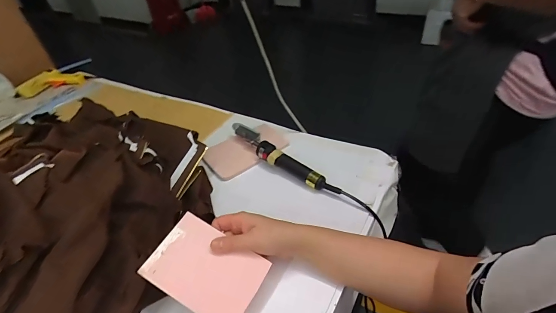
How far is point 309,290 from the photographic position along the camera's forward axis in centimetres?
45.3

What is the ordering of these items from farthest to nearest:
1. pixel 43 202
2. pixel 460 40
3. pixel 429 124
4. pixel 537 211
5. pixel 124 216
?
pixel 537 211 → pixel 429 124 → pixel 460 40 → pixel 124 216 → pixel 43 202

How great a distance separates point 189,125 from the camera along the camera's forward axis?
86.4 cm

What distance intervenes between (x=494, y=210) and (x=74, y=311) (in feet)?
4.034

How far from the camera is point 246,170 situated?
2.090ft

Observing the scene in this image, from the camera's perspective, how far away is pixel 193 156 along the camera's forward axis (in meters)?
0.594

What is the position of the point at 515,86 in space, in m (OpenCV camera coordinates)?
(0.489, -0.144, 0.613)

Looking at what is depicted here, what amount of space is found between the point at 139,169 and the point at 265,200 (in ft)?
0.786

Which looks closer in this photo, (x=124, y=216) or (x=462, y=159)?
(x=124, y=216)

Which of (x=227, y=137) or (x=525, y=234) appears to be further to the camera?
(x=525, y=234)

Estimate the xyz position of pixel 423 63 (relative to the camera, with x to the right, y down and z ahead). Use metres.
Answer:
(0.368, -0.234, 0.752)

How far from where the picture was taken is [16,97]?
97.7 centimetres

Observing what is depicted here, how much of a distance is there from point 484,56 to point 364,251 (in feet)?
1.901

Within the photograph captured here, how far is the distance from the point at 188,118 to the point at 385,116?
58.7cm

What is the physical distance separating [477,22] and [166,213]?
71.6 cm

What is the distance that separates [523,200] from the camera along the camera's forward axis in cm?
100.3

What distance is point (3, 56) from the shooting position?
40.87 inches

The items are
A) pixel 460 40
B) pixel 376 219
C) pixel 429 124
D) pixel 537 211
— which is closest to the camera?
pixel 376 219

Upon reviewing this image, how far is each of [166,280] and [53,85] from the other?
99.4 centimetres

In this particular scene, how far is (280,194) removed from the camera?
592mm

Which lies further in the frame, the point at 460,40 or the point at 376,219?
the point at 460,40

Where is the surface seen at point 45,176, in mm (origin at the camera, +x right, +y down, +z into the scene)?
(-314, 27, 403)

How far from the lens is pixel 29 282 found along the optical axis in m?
0.305
